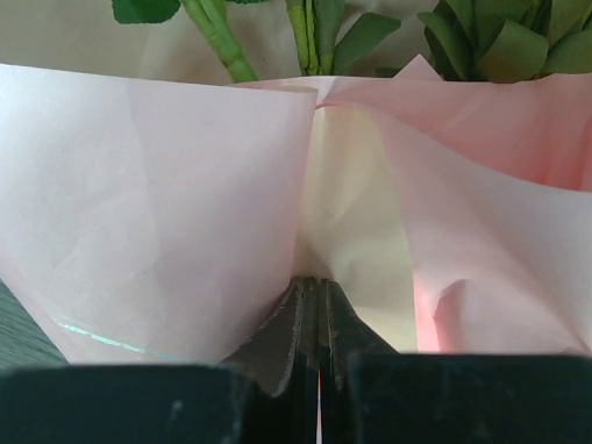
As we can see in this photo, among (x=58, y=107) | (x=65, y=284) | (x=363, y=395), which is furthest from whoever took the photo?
(x=65, y=284)

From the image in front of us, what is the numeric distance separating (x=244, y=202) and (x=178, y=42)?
0.150ft

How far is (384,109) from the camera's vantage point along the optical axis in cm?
11.5

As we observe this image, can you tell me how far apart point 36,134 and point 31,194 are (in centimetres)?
1.6

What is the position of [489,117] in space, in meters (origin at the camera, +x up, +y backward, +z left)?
(0.027, -0.115, -0.050)

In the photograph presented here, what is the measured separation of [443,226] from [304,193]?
0.040 metres

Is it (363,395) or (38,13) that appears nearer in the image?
(363,395)

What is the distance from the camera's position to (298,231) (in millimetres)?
134

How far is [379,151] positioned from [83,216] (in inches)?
3.11

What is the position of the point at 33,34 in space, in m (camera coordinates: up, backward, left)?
(0.050, -0.126, 0.069)

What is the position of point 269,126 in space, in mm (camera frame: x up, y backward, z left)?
(24, -115, 6)

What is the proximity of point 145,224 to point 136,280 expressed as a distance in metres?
0.018

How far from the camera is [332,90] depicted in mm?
114

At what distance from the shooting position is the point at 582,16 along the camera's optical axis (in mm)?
105

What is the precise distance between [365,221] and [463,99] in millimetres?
41

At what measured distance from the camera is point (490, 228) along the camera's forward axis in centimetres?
12.0

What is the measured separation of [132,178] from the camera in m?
0.119

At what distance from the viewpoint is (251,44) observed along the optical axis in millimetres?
122

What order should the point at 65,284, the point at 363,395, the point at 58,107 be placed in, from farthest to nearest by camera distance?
the point at 65,284
the point at 58,107
the point at 363,395

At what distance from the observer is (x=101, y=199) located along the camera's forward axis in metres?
0.120

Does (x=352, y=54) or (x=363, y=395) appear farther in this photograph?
(x=352, y=54)

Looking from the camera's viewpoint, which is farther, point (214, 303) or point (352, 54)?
point (214, 303)

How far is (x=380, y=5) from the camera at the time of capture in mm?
120
